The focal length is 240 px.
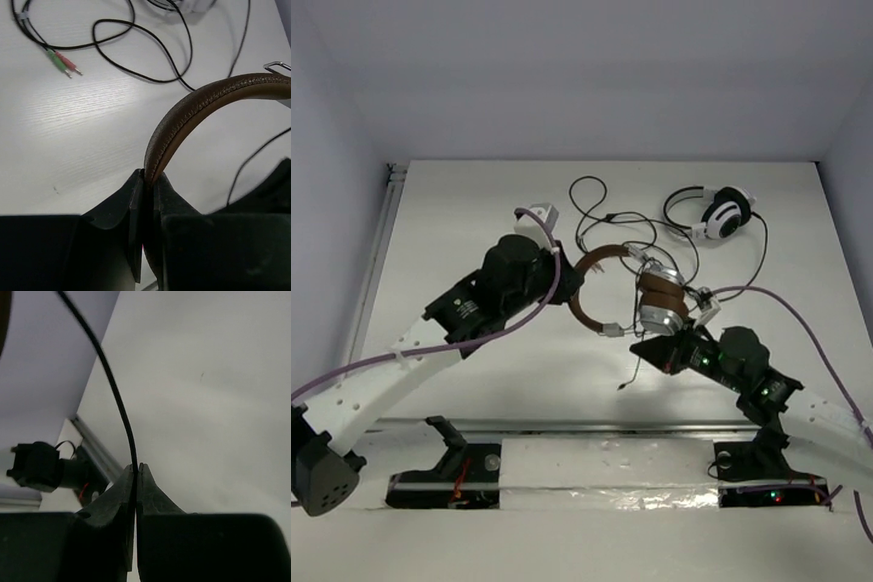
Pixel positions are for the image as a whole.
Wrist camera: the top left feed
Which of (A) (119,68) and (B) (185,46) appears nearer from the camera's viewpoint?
(A) (119,68)

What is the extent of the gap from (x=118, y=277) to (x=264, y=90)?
110 millimetres

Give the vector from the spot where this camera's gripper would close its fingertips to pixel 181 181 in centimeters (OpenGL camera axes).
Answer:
(6.2, -4.5, -27.3)

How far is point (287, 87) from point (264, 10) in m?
0.62

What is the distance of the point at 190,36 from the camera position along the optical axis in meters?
0.48

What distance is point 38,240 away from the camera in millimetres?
32

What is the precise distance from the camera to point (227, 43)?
522mm

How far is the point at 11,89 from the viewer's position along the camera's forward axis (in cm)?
33.2

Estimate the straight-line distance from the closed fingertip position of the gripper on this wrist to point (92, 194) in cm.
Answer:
22.9

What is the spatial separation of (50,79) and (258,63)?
46.7 cm

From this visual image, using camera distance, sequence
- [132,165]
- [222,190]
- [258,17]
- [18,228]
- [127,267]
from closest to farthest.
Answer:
[18,228]
[127,267]
[132,165]
[222,190]
[258,17]

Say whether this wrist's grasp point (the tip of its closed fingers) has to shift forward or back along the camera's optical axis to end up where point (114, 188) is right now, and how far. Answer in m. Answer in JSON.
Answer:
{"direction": "forward", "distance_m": 0.222}

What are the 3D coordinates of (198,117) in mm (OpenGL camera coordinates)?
(27, 14, -118)

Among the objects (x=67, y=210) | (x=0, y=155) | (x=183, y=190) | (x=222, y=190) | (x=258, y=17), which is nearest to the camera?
(x=0, y=155)

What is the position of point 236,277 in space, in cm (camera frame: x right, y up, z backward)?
(1.1, -1.6, -2.7)

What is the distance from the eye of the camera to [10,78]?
334 millimetres

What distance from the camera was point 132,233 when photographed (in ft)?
0.26

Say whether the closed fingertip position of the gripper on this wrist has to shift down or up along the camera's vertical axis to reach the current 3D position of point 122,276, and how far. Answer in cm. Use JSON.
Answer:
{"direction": "down", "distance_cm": 1.9}

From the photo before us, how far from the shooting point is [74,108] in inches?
14.32

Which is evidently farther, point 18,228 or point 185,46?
point 185,46

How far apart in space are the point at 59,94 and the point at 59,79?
2.4 cm

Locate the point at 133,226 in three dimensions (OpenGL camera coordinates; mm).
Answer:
(-4, -28, -81)

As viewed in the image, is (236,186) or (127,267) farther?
(236,186)

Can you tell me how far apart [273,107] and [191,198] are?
32.5cm

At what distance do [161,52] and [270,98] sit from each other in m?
0.35

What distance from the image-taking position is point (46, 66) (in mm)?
356

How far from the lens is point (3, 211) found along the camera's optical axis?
308mm
